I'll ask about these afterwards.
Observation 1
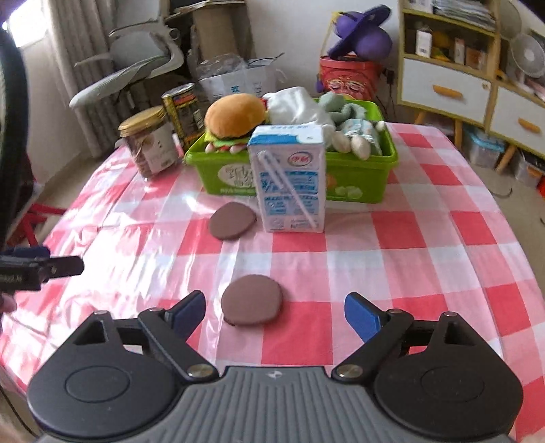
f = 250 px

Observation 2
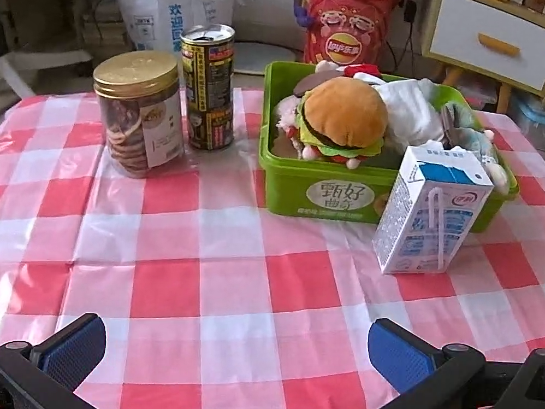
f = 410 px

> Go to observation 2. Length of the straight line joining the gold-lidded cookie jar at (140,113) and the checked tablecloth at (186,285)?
About 163 millimeters.
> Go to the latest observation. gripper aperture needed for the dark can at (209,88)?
About 47 millimeters.
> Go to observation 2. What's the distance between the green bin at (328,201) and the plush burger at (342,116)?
About 85 millimeters.
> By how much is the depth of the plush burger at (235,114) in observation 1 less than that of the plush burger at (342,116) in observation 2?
52 millimeters.
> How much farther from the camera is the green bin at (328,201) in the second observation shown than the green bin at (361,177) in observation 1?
94 millimeters.
